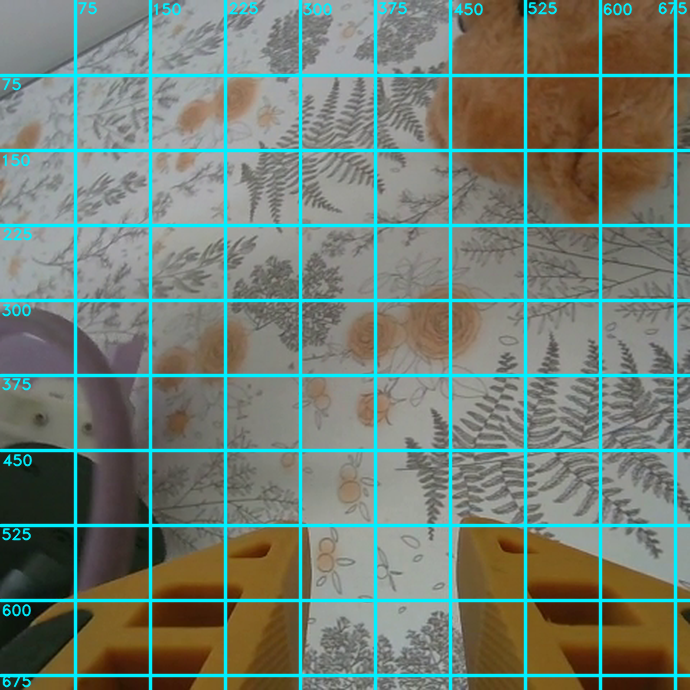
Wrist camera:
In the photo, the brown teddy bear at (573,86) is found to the right of the gripper.
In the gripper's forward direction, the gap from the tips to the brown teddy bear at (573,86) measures 16.0 cm.
